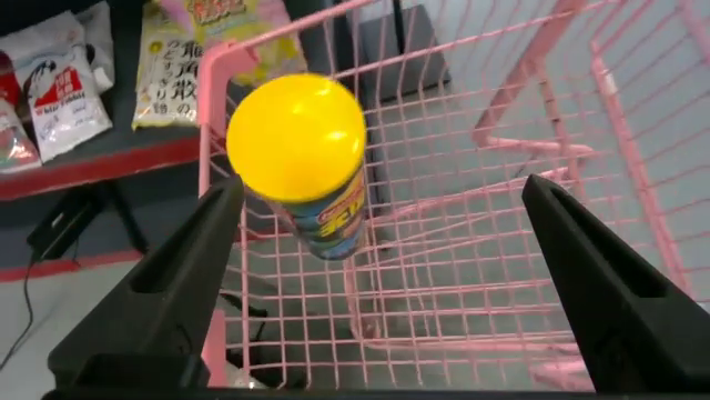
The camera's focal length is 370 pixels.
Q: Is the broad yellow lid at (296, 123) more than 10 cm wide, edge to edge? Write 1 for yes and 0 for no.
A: 0
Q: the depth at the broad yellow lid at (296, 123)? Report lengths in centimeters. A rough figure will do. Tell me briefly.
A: Estimated at 18 cm.
